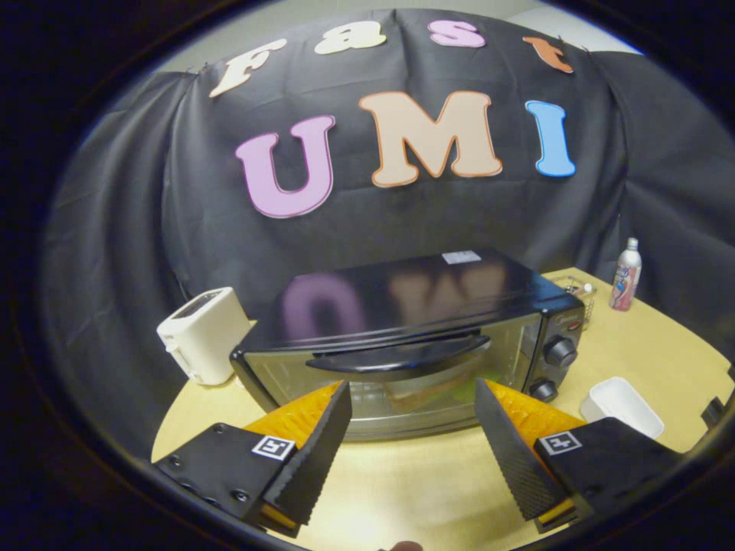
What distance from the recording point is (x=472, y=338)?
0.17 m

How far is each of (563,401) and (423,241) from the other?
1.829 ft

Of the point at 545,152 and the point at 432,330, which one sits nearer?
the point at 432,330

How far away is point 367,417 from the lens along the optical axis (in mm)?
229

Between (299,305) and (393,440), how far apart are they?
229mm

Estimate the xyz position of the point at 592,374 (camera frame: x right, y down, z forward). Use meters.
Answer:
(0.345, 0.182, 0.245)

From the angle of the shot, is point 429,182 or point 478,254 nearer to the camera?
point 478,254

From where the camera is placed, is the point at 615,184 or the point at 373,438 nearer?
the point at 373,438

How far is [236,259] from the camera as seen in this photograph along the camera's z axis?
2.386 feet

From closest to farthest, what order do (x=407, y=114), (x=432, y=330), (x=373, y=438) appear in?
1. (x=432, y=330)
2. (x=373, y=438)
3. (x=407, y=114)

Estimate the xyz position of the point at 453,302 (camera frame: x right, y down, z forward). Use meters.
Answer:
(0.079, 0.029, 0.220)

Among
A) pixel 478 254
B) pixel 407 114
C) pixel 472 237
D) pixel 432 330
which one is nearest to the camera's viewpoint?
pixel 432 330

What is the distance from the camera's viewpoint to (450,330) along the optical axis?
179 mm

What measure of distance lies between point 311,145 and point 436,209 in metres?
0.40

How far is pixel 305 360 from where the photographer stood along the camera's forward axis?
19.0 centimetres

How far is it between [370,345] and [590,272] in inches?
38.74

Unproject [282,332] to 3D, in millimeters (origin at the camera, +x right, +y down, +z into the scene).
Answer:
(-82, 60, 224)

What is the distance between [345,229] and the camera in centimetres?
67.1

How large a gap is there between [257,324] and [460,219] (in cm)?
59.0

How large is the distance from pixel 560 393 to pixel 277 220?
0.78 metres

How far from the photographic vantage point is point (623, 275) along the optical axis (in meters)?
0.34

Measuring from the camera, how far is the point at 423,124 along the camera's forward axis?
1.746 feet

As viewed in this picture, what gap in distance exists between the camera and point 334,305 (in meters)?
0.27
